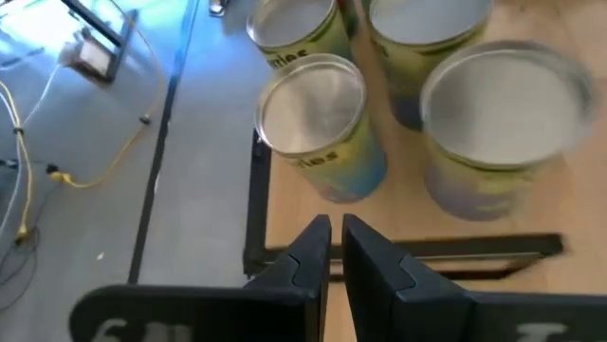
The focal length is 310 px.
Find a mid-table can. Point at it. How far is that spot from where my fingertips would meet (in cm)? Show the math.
Where the fingertips would meet: pixel (334, 228), depth ≈ 11.0 cm
Mid-table can: pixel (296, 28), depth ≈ 20.9 cm
Ahead = object depth - fingertip depth = 20.9 - 11.0 = 9.9 cm
Right of the fingertips ≈ -1.7 cm
Down from the fingertips ≈ -11.8 cm
Distance = sqrt(ahead^2 + right^2 + down^2) = sqrt(9.9^2 + (-1.7)^2 + (-11.8)^2) = 15.5 cm
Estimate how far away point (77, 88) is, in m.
2.482
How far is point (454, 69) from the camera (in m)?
0.159
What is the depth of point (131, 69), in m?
2.312
